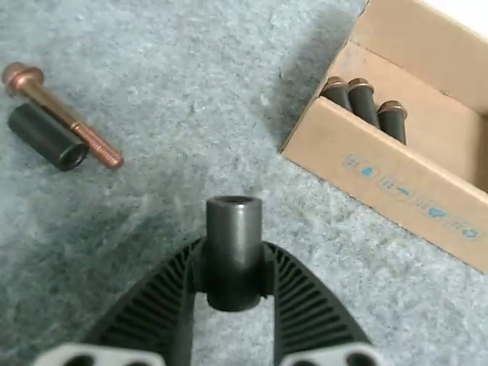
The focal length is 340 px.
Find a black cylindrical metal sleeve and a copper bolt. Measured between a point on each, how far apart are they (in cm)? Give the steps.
Black cylindrical metal sleeve: pixel (63, 149), depth ≈ 16.0 cm
Copper bolt: pixel (23, 79), depth ≈ 17.4 cm
Offset across the image ≈ 4.6 cm
Depth offset = 17.4 − 16.0 = 1.4 cm
Straight-line distance = √(offset across the image² + depth offset²) = √(4.6² + 1.4²) = 4.8 cm
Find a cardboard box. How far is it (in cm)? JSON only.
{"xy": [421, 60], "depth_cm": 27.7}
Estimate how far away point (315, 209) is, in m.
0.200
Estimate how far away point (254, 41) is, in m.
0.256
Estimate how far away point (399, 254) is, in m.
0.201
